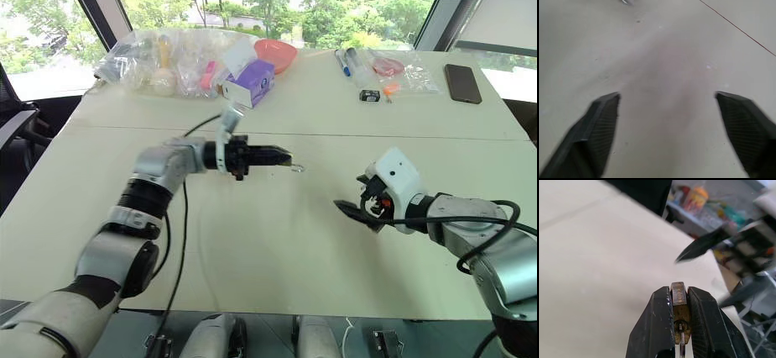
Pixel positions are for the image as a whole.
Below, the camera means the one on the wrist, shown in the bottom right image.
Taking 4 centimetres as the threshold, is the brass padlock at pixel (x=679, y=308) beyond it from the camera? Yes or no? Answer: yes
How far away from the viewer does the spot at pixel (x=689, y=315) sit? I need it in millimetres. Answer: ~86 millimetres
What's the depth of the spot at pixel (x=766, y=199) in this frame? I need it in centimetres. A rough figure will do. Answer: ~19 centimetres
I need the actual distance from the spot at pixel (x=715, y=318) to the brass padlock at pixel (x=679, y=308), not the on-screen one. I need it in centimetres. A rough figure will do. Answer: ~2 centimetres
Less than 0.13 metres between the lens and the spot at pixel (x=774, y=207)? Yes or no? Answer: no
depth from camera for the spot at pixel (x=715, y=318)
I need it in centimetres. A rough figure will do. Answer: ~7 centimetres
